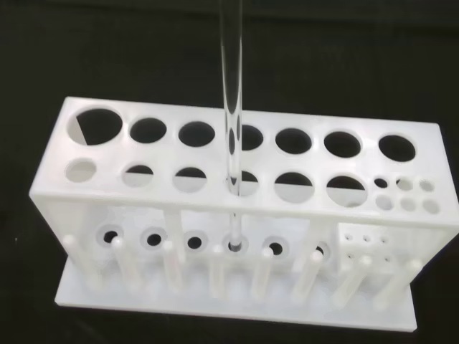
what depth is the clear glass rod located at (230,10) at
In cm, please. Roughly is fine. about 16 cm
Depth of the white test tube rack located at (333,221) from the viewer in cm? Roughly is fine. about 23 cm
